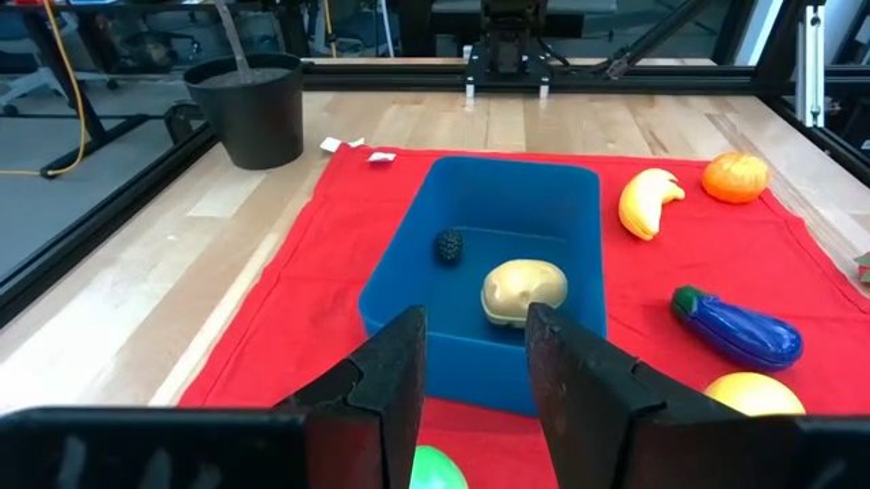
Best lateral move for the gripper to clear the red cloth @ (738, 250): left.
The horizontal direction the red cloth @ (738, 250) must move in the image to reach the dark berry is left.
